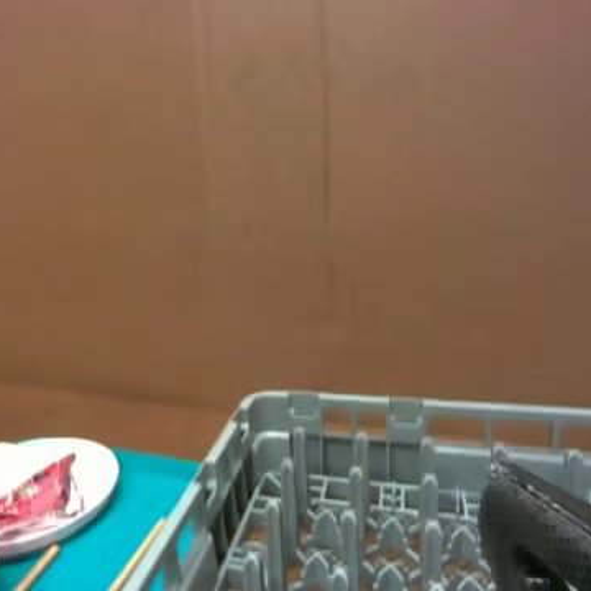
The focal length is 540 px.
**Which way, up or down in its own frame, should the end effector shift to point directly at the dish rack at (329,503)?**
Down

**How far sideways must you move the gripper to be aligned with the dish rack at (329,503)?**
Right: 93mm

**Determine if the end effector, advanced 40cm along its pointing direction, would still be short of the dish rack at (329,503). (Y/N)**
N

